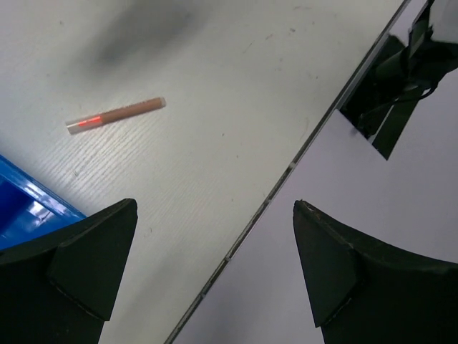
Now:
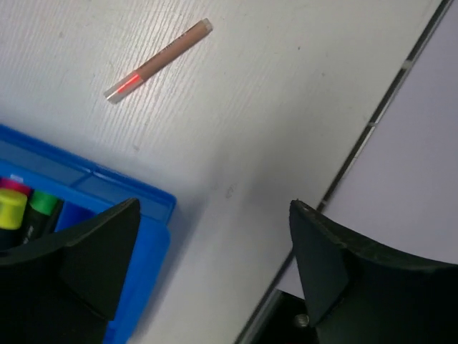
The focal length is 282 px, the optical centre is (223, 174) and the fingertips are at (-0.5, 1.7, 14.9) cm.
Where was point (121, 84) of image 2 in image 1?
[83, 119]
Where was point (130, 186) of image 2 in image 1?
[58, 202]
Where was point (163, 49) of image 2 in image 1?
[126, 107]
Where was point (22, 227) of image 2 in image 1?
out of view
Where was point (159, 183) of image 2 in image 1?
[83, 210]
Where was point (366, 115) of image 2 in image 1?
[265, 193]
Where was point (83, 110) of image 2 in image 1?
[40, 131]
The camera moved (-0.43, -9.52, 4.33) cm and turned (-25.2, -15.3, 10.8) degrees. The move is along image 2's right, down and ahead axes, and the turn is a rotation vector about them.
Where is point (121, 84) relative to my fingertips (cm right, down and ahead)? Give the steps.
Same point in image 1: (83, 119)
Lens distortion: small
With the camera's turn undone = (83, 119) rotated by (25.2, 15.3, -10.8) degrees = (132, 7)
Shift in y = 7 - 84 = -77 px
Pixels from centre = 7 - 174 = -167 px
Depth = (focal length * move down - pixels from centre * move ahead) / shift = (282 * (-9.52) - (-167) * 4.33) / (-77) = (-2684.64 - (-723.11)) / (-77) = -1961.53 / (-77) = 25.5 cm
Right of the camera ≈ -9.3 cm
Down from the camera ≈ -8.3 cm
Offset = (right, down, depth) - fingertips = (-9.3, -8.3, 25.5) - (-0.5, 1.7, 14.9) = (-8.8, -10.0, 10.6) cm
If I closed now, would that point be between the fingertips? no
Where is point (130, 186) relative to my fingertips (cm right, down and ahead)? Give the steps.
Same point in image 1: (58, 202)
Lens distortion: small
With the camera's turn undone = (58, 202) rotated by (25.2, 15.3, -10.8) degrees = (140, 100)
Shift in y = 100 - 186 = -86 px
Pixels from centre = 100 - 174 = -74 px
Depth = (focal length * move down - pixels from centre * move ahead) / shift = (282 * (-9.52) - (-74) * 4.33) / (-86) = (-2684.64 - (-320.42)) / (-86) = -2364.22 / (-86) = 27.5 cm
Right of the camera = (x - centre x) * depth / focal length = (130 - 223) * 27.5 / 282 = -9.1 cm
Down from the camera = (y - centre y) * depth / focal length = (186 - 174) * 27.5 / 282 = 1.2 cm
Offset = (right, down, depth) - fingertips = (-9.1, 1.2, 27.5) - (-0.5, 1.7, 14.9) = (-8.6, -0.5, 12.6) cm
If I closed now, would that point be between the fingertips? no
